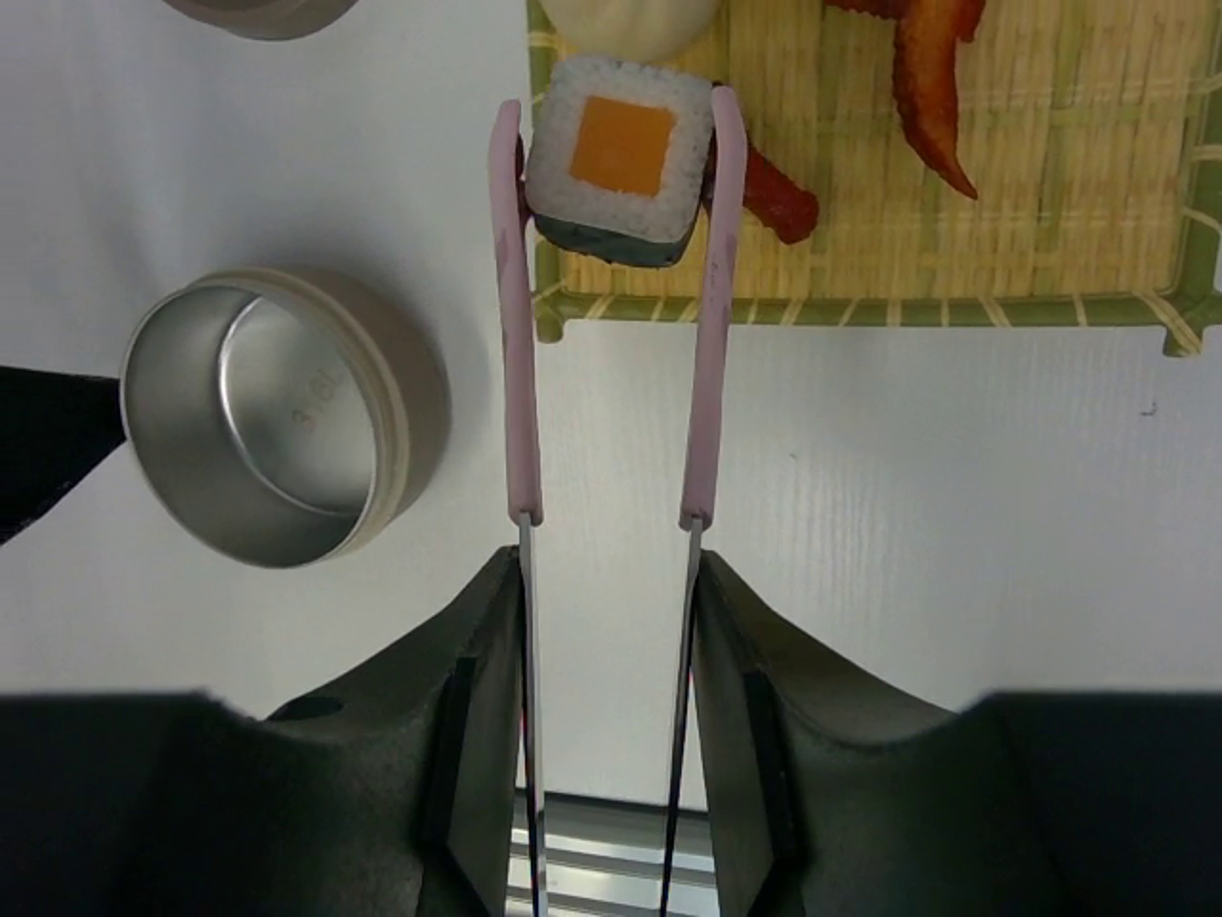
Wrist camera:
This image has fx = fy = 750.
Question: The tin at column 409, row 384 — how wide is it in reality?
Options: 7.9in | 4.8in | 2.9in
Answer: 4.8in

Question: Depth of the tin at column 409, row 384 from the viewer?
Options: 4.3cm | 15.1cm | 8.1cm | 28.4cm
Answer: 28.4cm

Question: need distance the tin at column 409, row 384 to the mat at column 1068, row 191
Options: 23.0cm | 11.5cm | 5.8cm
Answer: 23.0cm

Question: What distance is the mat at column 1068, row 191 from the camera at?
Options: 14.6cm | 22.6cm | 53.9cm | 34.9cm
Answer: 22.6cm

